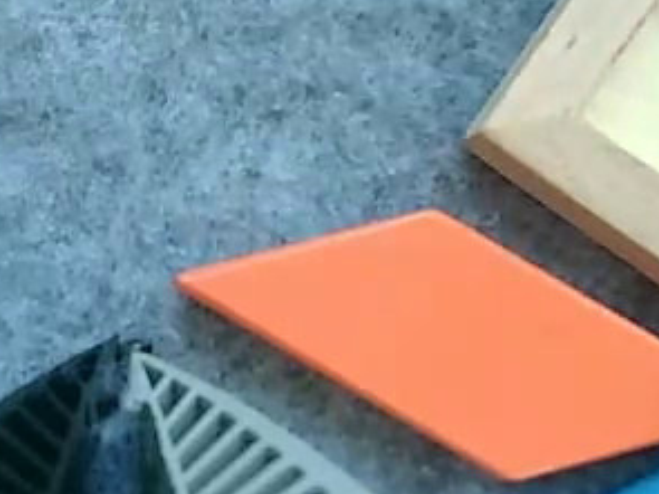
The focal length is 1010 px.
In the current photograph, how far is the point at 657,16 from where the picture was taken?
0.461ft

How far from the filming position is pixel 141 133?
0.132 m

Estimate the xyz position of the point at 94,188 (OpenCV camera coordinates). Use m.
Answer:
(-0.031, -0.008, 0.130)

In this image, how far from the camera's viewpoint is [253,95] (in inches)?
5.29

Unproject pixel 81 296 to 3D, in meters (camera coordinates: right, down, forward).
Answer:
(-0.032, 0.007, 0.129)

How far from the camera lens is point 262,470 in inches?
4.11

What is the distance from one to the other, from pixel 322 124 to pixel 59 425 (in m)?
0.053

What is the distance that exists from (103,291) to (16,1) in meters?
0.041

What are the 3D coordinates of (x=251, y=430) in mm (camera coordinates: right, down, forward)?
(-8, 19, 108)

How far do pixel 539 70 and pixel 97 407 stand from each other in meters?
0.069

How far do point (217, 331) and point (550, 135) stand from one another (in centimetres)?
4.9

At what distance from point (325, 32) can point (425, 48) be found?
0.014m

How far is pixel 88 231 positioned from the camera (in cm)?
13.0

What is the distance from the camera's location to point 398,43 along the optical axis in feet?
0.452

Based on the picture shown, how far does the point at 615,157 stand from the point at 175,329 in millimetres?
59

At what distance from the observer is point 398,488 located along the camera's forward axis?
0.135 meters

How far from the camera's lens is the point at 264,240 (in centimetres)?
13.4

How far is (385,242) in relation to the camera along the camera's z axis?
12.7cm
